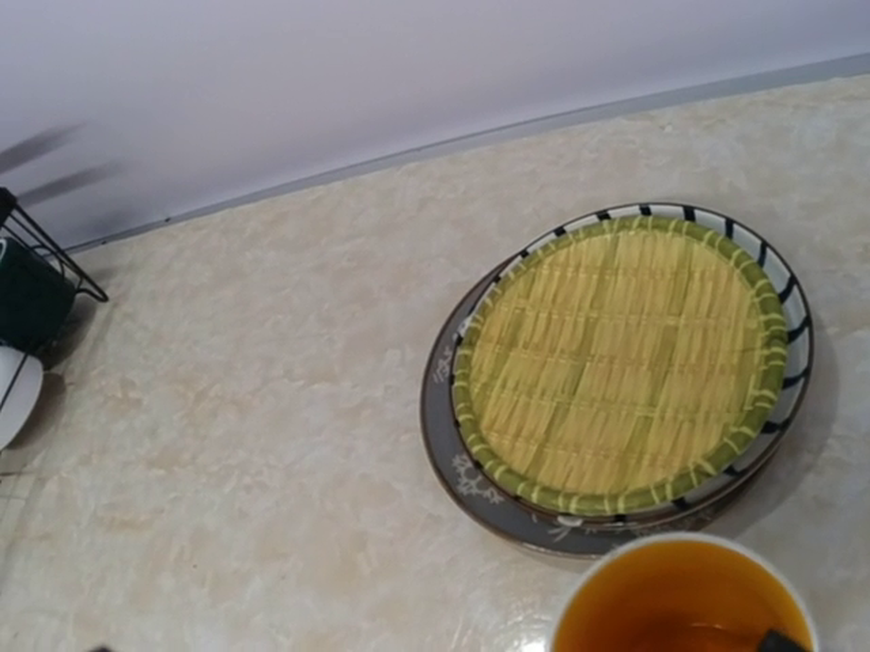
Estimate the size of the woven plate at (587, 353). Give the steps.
Actual size ~ 17.7 cm
Edges: (454, 377), (785, 354)
Size in pixels = sqrt((785 - 454)**2 + (377 - 354)**2) = 332 px
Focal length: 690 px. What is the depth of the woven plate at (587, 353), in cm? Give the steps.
Depth = focal length * actual size / size in pixels = 690 * 17.7 / 332 = 36.8 cm
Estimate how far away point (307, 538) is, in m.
0.415
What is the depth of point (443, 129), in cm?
60.2
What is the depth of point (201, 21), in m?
0.532
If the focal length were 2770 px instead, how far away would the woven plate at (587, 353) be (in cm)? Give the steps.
Depth = focal length * actual size / size in pixels = 2770 * 17.7 / 332 = 147.7 cm
